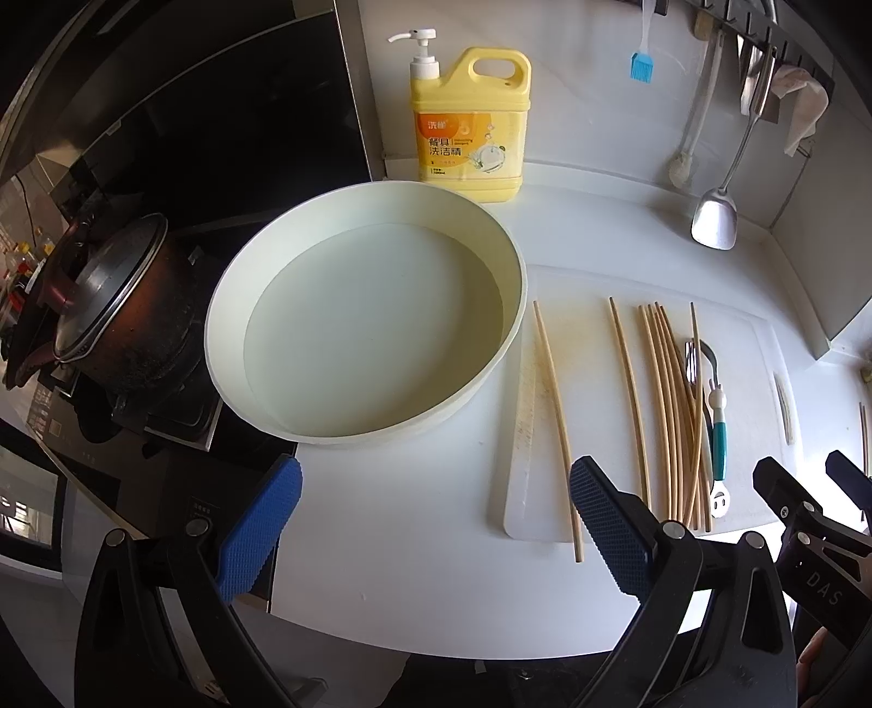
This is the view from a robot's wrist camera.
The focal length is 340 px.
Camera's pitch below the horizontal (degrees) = 59 degrees
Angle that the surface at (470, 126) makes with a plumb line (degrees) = 0 degrees
